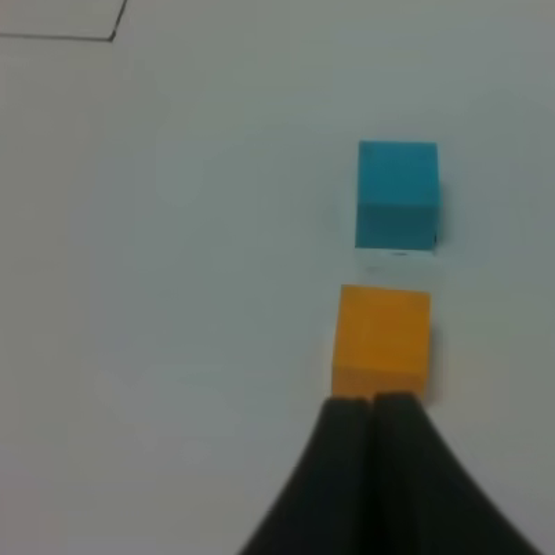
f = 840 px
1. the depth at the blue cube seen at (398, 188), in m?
0.410 m
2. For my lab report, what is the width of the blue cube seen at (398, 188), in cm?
4.0 cm
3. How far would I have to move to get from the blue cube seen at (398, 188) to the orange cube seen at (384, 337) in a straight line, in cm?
8.2 cm
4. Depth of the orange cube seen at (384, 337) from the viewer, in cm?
36.2 cm
